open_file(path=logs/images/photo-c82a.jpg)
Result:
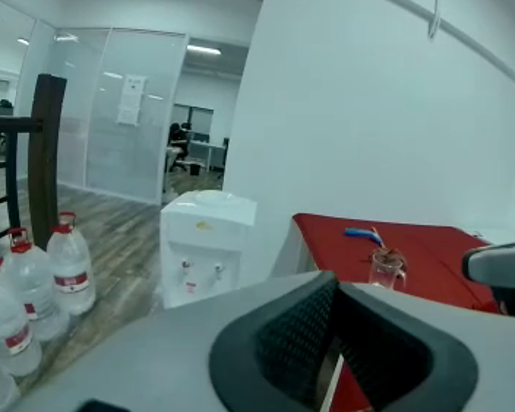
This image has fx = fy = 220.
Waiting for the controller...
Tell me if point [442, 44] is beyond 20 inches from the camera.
yes
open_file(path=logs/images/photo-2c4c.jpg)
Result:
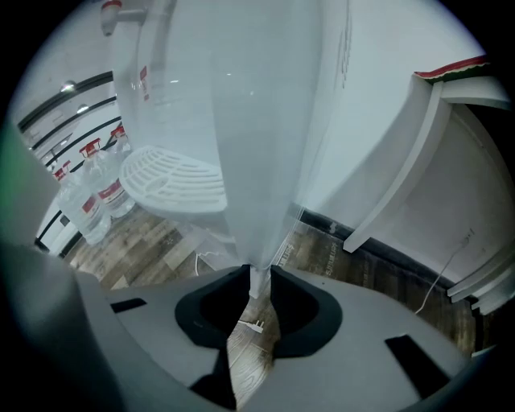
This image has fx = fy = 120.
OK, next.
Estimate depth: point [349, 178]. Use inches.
15.0 inches
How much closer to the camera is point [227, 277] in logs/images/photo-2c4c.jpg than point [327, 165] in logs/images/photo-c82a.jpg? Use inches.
40.2 inches
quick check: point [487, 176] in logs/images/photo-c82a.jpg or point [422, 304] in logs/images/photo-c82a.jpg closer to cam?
point [422, 304] in logs/images/photo-c82a.jpg
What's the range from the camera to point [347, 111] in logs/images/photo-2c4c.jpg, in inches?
10.3 inches
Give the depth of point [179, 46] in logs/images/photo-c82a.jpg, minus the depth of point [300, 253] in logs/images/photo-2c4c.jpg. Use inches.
89.6 inches
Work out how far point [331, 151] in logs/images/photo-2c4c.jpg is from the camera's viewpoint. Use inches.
14.4 inches
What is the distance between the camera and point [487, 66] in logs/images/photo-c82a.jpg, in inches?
33.3 inches
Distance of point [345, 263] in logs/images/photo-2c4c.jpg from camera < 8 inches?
no
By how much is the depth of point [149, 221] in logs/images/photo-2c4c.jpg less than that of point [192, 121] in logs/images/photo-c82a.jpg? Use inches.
199.1 inches
